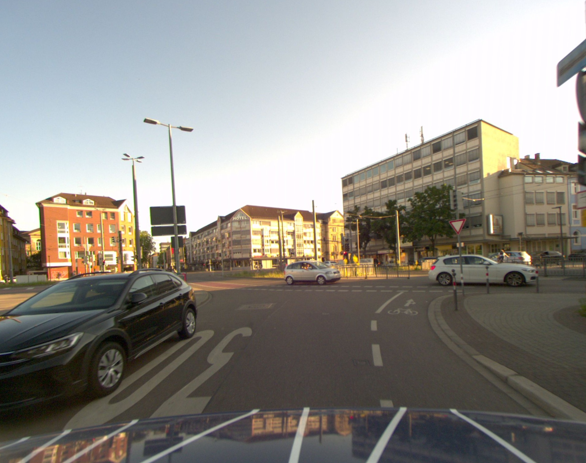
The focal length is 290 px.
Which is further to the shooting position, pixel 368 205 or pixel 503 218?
pixel 368 205

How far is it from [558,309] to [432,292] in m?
5.14

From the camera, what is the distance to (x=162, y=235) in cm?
1510

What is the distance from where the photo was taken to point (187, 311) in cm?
593

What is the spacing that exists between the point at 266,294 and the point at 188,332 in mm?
9167

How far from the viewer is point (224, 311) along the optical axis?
10.00 m

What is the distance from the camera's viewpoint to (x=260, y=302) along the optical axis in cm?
1167

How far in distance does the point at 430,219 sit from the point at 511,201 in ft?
41.4

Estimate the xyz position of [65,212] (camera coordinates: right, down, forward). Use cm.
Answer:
(-5023, -376, 6715)

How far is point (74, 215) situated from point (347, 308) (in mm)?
79147

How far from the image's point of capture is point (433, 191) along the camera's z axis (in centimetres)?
3860

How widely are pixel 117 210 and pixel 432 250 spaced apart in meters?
72.0

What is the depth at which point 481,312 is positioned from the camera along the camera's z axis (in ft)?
23.3

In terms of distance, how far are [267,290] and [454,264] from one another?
1026cm

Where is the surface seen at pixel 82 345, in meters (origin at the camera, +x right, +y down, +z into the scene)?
(-2.36, 1.29, 3.21)

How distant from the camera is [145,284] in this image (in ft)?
16.6

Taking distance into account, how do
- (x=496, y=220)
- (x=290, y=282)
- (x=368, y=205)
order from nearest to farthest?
(x=290, y=282)
(x=496, y=220)
(x=368, y=205)

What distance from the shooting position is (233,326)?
23.9 ft

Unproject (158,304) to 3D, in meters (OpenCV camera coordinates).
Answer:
(-2.34, 1.29, 5.00)

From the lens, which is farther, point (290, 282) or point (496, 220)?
point (496, 220)

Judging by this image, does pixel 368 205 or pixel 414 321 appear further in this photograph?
pixel 368 205

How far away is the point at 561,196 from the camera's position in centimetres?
3995

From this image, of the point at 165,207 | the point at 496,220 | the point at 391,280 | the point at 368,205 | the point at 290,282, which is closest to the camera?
the point at 165,207
